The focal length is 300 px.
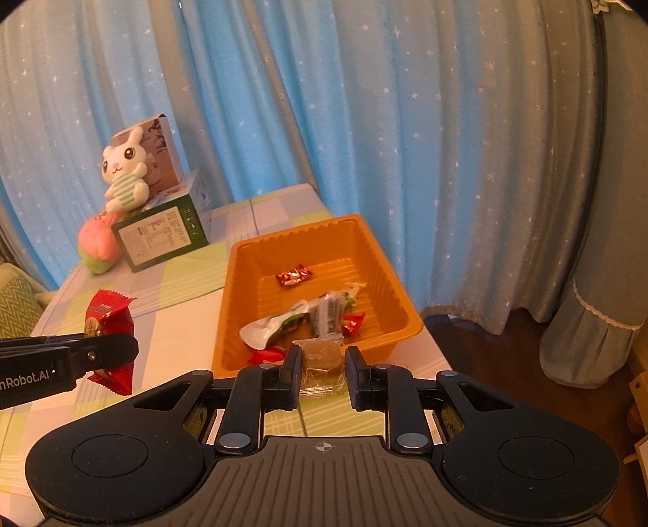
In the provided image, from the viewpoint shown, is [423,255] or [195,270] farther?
[423,255]

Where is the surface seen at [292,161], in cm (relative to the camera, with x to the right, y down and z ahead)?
(-9.2, -35.3, 84.7)

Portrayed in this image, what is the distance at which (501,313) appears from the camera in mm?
1123

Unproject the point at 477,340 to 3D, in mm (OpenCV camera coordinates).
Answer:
(686, 265, 1214)

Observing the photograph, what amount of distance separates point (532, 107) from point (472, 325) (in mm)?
976

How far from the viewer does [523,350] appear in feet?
3.651

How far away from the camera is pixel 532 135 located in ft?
2.223

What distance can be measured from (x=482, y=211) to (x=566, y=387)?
2.738 feet

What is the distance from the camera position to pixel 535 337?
1137 millimetres

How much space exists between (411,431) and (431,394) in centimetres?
2.7

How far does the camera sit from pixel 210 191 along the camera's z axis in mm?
829

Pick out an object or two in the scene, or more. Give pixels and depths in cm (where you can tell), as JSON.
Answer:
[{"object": "white pouch", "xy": [271, 328], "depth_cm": 35.5}, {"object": "small red candy", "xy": [294, 275], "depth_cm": 47.4}, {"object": "orange tray", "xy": [389, 280], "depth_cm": 34.8}, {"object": "clear-wrapped brown cake", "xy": [322, 357]}]

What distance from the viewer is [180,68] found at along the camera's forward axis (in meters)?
0.601

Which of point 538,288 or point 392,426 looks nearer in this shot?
point 392,426

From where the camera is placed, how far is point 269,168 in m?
0.912

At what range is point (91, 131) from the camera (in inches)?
28.38

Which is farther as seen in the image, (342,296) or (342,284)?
(342,284)

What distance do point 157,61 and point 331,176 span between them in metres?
0.681
